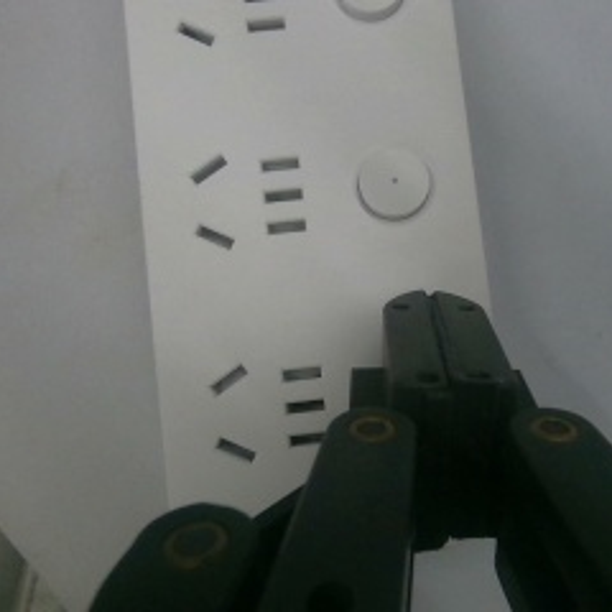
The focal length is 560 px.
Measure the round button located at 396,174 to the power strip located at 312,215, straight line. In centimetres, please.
approx. 1.8 centimetres

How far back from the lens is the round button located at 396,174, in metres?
approx. 0.108 metres

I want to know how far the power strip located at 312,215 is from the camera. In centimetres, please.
approx. 10.9 centimetres

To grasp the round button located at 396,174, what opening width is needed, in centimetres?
approx. 1.4 centimetres

